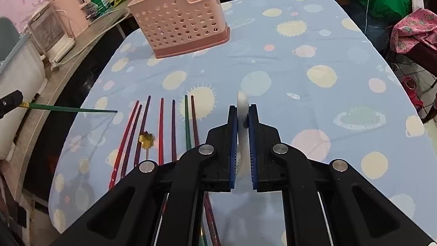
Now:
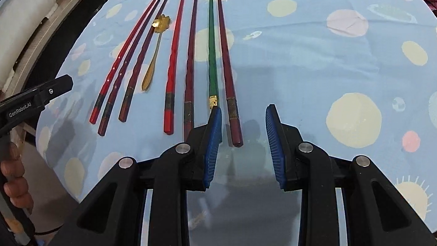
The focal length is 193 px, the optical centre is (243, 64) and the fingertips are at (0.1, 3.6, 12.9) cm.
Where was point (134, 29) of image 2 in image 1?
[124, 138]
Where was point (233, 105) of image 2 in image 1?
[213, 228]
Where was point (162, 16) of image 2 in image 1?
[146, 132]
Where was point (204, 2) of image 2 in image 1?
[181, 118]
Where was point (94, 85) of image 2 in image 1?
[99, 189]
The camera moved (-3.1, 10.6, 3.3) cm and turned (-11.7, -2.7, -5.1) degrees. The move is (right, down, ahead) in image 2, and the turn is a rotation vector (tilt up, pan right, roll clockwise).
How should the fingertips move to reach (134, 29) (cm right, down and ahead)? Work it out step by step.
Match in image 1: (124, 138)
Lens distortion: too large to triangulate
Estimated depth: about 26.0 cm
Right of the camera: about -16.8 cm
Down from the camera: about -5.3 cm
Offset = (right, down, depth) - fingertips = (-16.8, -5.3, 26.0) - (0.1, 3.6, 12.9) = (-16.9, -8.9, 13.1) cm
Would closing now pinch that exact spot? no
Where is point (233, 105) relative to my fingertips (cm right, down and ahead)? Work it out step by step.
Match in image 1: (213, 228)
Lens distortion: too large to triangulate
Estimated depth: about 15.4 cm
Right of the camera = (x - centre x) * depth / focal length = (233 - 243) * 15.4 / 193 = -0.8 cm
Down from the camera = (y - centre y) * depth / focal length = (105 - 64) * 15.4 / 193 = 3.3 cm
Offset = (right, down, depth) - fingertips = (-0.8, 3.3, 15.4) - (0.1, 3.6, 12.9) = (-0.9, -0.3, 2.5) cm
Would closing now pinch that exact spot? no
